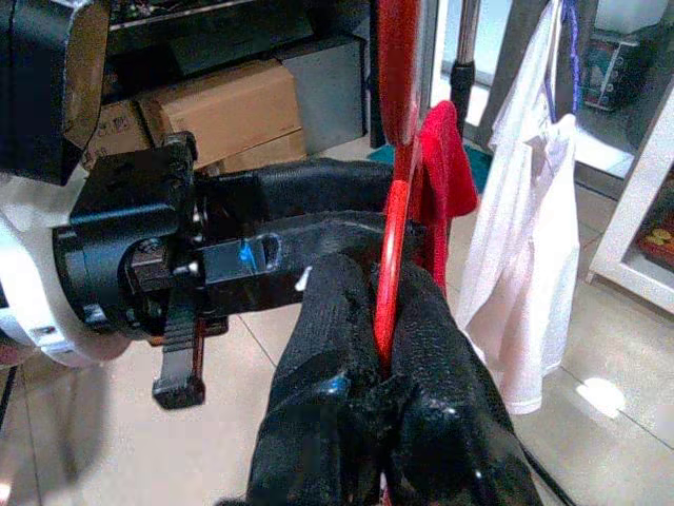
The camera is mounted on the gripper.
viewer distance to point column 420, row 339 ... 66 millimetres
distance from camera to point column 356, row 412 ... 58 millimetres
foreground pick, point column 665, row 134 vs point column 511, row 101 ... Point column 511, row 101
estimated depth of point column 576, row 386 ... 922 millimetres
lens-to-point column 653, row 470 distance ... 826 millimetres
